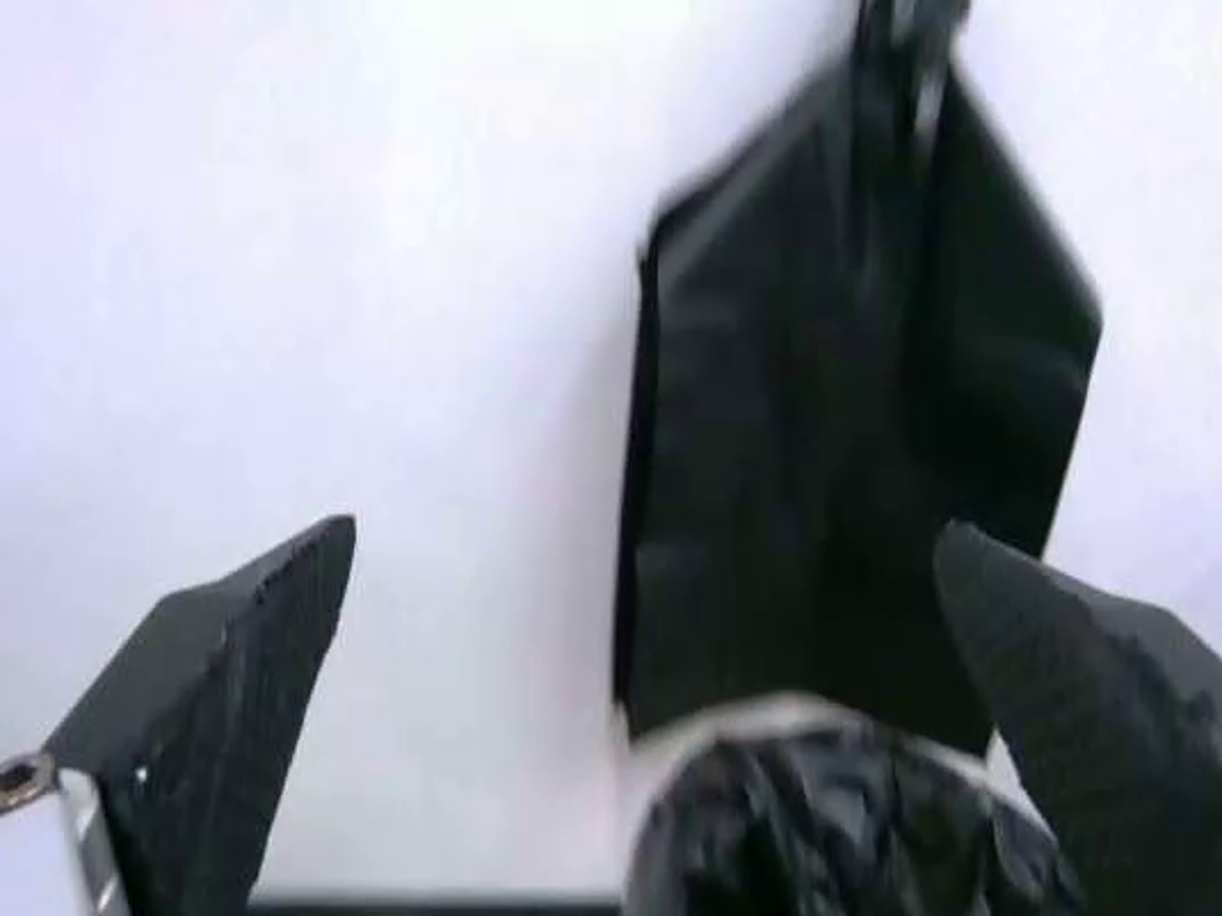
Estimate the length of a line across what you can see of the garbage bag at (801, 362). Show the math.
Physical size ≈ 29.1 cm
Opposite edges: (637, 349), (1086, 387)
Size in pixels = √((1086 - 637)² + (387 - 349)²) = 451 px
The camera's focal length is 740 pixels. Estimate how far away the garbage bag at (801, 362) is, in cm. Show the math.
Depth = focal length · physical size / size in pixels = 740 · 29.1 / 451 = 47.7 cm
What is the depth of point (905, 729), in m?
0.573
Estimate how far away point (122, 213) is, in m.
0.450
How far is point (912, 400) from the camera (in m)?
0.510
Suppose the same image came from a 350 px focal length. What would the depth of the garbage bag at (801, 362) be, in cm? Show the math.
Depth = focal length · physical size / size in pixels = 350 · 29.1 / 451 = 22.6 cm
